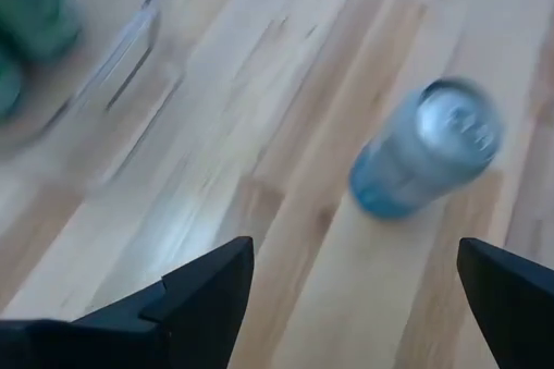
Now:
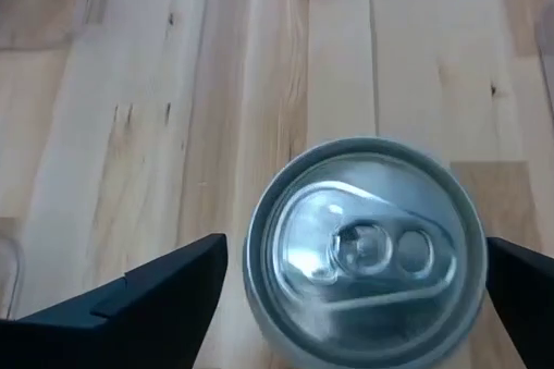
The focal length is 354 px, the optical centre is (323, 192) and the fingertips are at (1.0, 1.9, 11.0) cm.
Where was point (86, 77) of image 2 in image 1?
out of view
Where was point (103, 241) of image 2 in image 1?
[241, 88]
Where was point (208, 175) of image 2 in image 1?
[319, 87]
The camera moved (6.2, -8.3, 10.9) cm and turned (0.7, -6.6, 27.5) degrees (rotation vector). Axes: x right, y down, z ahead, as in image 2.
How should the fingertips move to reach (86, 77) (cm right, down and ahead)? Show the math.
Match in image 1: out of view, so can't triangulate
Depth: about 24.8 cm
Right of the camera: about -16.8 cm
Down from the camera: about -8.2 cm
From the fingertips = (right, down, depth) - fingertips = (-16.8, -8.2, 24.8) - (1.0, 1.9, 11.0) = (-17.8, -10.1, 13.8) cm
Between the fingers? no
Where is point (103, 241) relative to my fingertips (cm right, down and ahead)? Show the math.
Match in image 1: (241, 88)
Lens distortion: small
Without the rotation = (241, 88) rotated by (-0.7, 6.6, -27.5) degrees = (245, 134)
Shift in x = 245 - 103 = 142 px
Pixels from centre = 245 - 323 = -78 px
Depth = (focal length * move right - pixels from centre * move ahead) / shift = (354 * 6.2 - (-78) * 10.9) / 142 = (2194.8 - (-850.2)) / 142 = 3045 / 142 = 21.4 cm
Right of the camera = (x - centre x) * depth / focal length = (103 - 323) * 21.4 / 354 = -13.3 cm
Down from the camera = (y - centre y) * depth / focal length = (241 - 192) * 21.4 / 354 = 3.0 cm
From the fingertips = (right, down, depth) - fingertips = (-13.3, 3.0, 21.4) - (1.0, 1.9, 11.0) = (-14.3, 1.1, 10.4) cm
Between the fingers? no
